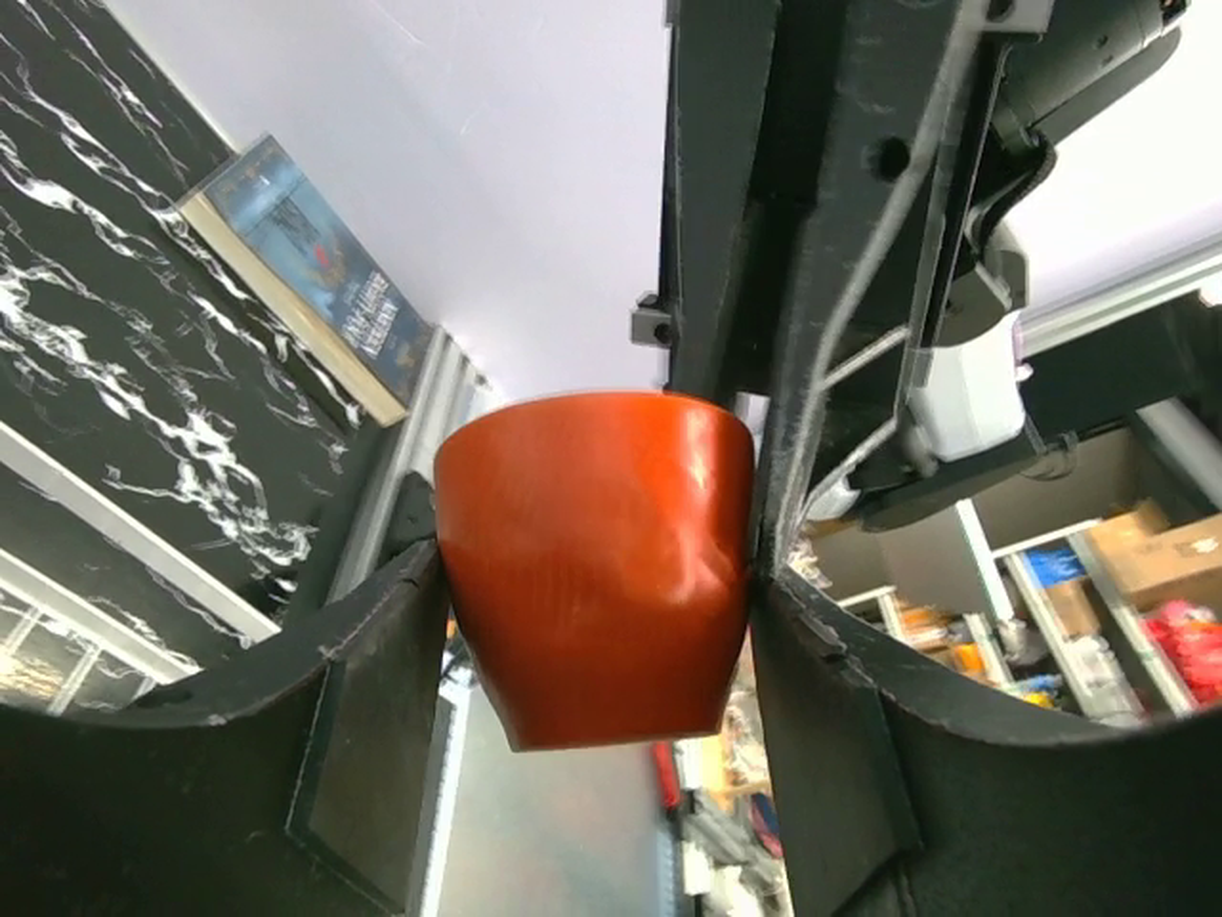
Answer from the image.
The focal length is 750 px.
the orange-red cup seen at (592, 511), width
2.0 in
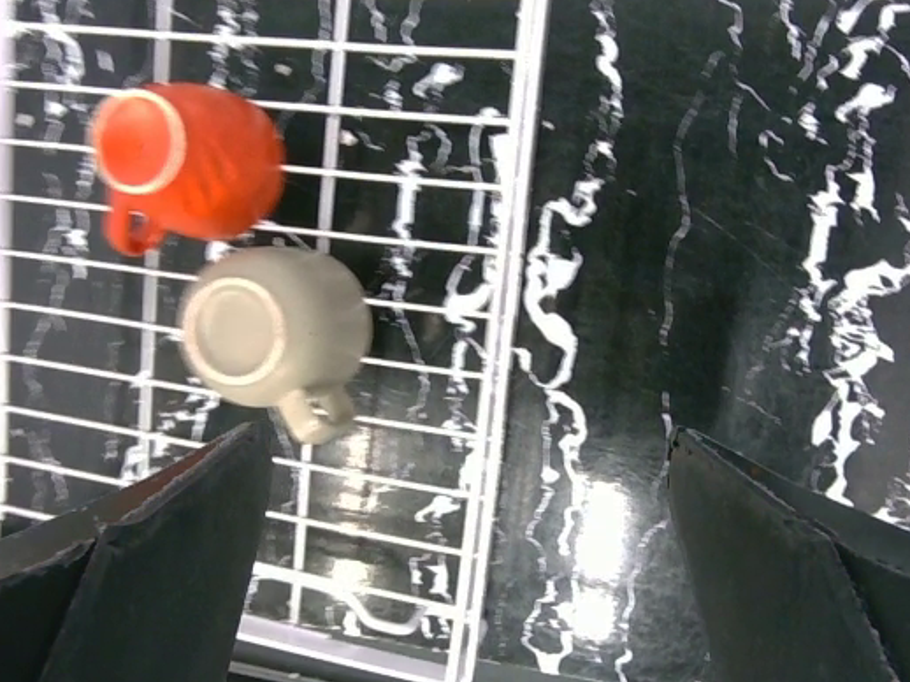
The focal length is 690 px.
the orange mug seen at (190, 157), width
3.0 in
